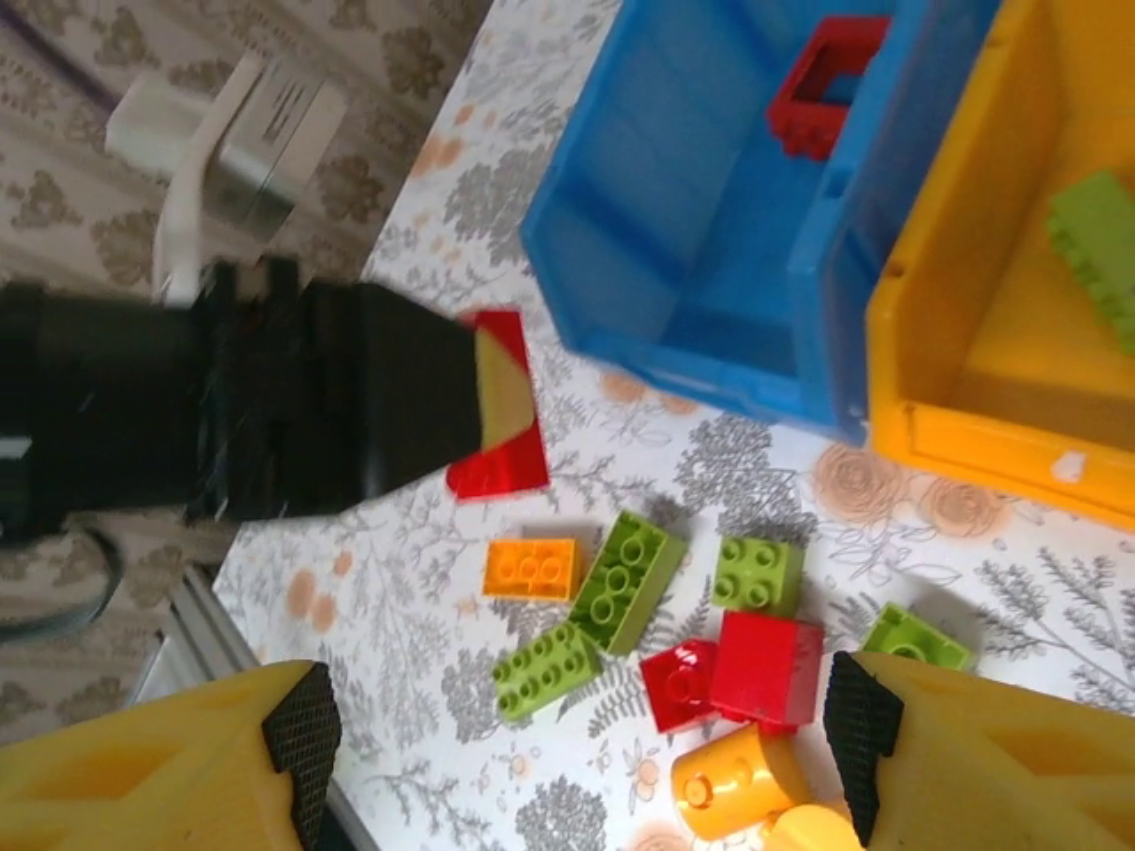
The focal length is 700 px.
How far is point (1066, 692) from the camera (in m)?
0.234
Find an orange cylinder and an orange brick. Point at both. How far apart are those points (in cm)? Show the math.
Orange cylinder: at (738, 779), depth ≈ 26.3 cm
Orange brick: at (522, 568), depth ≈ 37.9 cm
Offset in the image plane ≈ 10.8 cm
Depth offset = 37.9 - 26.3 = 11.6 cm
Straight-line distance = sqrt(offset in the image plane^2 + depth offset^2) = sqrt(10.8^2 + 11.6^2) = 15.8 cm
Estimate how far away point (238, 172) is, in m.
0.185
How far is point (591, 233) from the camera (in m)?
0.338
